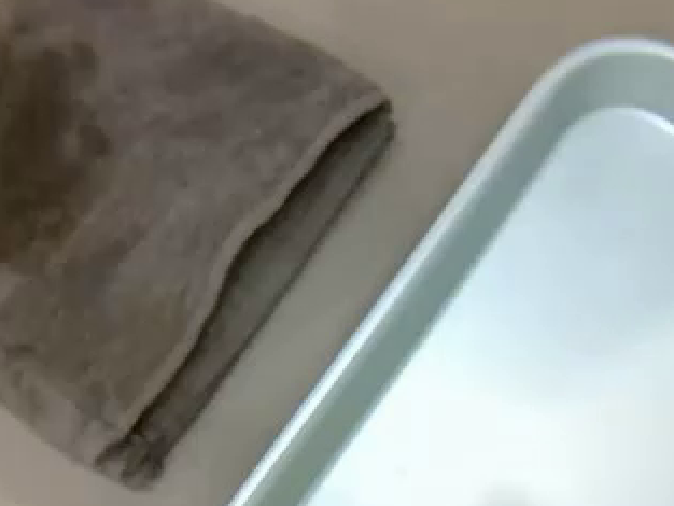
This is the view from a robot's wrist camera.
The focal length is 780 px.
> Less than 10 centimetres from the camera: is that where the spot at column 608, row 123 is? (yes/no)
no
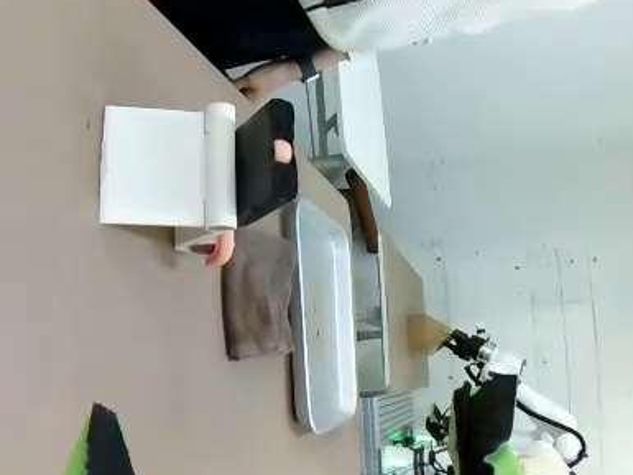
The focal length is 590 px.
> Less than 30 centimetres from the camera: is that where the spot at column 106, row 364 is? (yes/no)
no
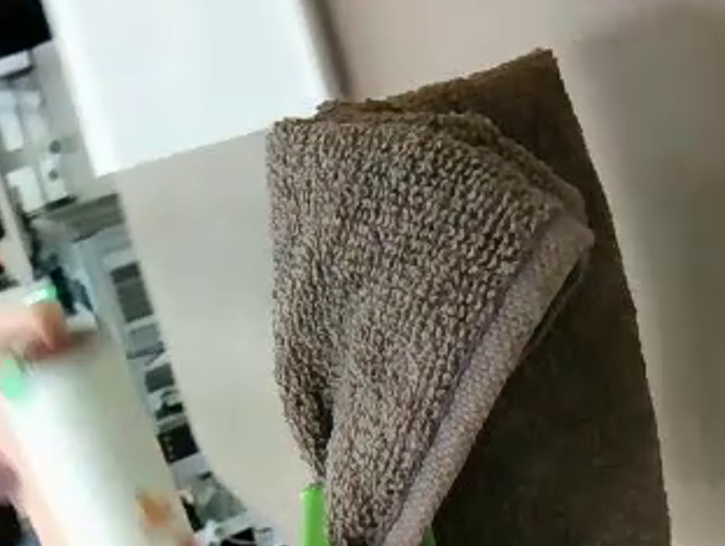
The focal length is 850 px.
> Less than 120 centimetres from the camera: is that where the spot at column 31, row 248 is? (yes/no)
no
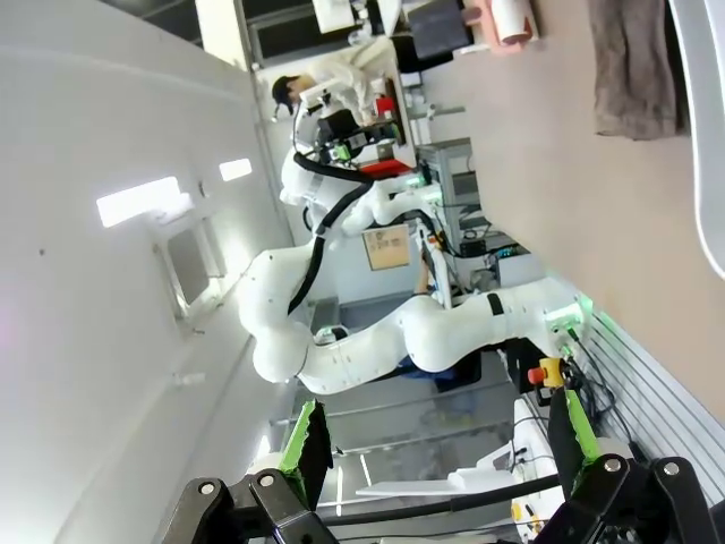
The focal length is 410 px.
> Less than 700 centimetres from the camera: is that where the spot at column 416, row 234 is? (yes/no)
yes
